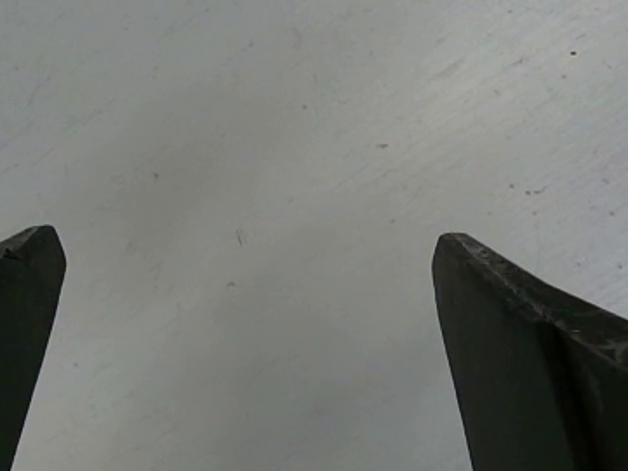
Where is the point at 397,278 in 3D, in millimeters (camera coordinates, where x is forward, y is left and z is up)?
(259, -31, -16)

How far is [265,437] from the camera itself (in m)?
0.272

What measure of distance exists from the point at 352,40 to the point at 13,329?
0.179 meters

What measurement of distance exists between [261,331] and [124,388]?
0.216 ft

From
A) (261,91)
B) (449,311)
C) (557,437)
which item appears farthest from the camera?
(261,91)

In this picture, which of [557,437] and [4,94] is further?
[4,94]

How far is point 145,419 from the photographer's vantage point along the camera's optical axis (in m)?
0.284

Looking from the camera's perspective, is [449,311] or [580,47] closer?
[449,311]

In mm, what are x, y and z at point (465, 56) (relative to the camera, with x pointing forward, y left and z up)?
(250, -56, 66)

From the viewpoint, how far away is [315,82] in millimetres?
264

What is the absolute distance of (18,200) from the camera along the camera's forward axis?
0.974ft

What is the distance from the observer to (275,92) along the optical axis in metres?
0.268

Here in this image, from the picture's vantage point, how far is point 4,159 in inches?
11.74

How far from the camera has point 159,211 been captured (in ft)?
0.921

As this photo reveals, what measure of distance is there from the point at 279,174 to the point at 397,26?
0.073m

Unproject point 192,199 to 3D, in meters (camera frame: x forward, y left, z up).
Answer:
(0.277, 0.050, 0.015)

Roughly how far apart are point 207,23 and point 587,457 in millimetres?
234

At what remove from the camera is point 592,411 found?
8.0cm

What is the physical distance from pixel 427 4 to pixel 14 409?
20.0cm

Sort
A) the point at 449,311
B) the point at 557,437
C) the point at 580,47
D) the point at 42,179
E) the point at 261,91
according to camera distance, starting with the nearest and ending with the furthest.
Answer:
the point at 557,437 < the point at 449,311 < the point at 580,47 < the point at 261,91 < the point at 42,179

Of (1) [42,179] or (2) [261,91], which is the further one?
(1) [42,179]

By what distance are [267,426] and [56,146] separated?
0.148 meters

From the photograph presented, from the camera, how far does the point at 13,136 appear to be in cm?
29.7
